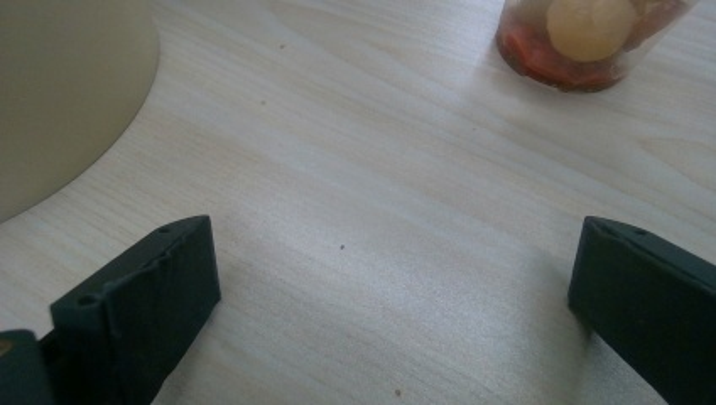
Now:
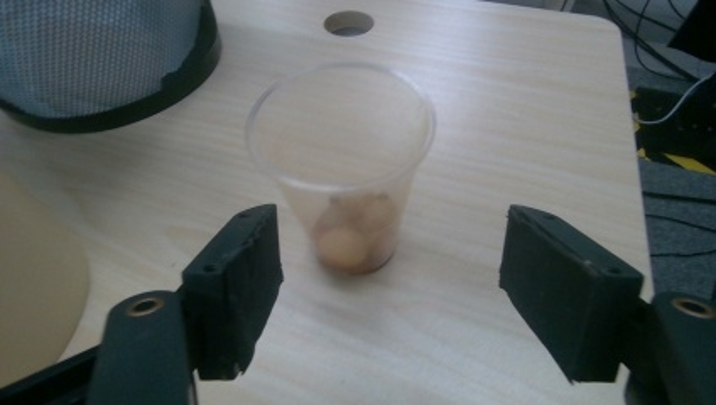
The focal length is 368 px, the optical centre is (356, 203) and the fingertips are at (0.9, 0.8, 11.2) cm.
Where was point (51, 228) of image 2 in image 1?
out of view
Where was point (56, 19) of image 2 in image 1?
out of view
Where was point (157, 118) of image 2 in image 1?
out of view
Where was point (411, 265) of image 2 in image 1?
[659, 91]
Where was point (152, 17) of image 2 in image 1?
out of view
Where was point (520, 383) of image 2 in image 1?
out of view
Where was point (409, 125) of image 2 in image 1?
out of view
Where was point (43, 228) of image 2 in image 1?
out of view
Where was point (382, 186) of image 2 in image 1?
out of view
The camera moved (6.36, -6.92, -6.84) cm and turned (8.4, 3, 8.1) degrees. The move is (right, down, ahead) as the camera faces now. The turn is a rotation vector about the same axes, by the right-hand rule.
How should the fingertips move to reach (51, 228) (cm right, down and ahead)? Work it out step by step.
Match in image 1: out of view, so can't triangulate
Depth ≈ 18.8 cm
Right of the camera ≈ -15.8 cm
Down from the camera ≈ 1.3 cm
From the fingertips = (right, down, depth) - fingertips = (-15.8, 1.3, 18.8) - (0.9, 0.8, 11.2) = (-16.7, 0.5, 7.6) cm
Between the fingers? no
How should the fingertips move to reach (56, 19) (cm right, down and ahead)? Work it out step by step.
Match in image 1: out of view, so can't triangulate
Depth ≈ 21.0 cm
Right of the camera ≈ -17.3 cm
Down from the camera ≈ -10.6 cm
From the fingertips = (right, down, depth) - fingertips = (-17.3, -10.6, 21.0) - (0.9, 0.8, 11.2) = (-18.2, -11.4, 9.8) cm
Between the fingers? no
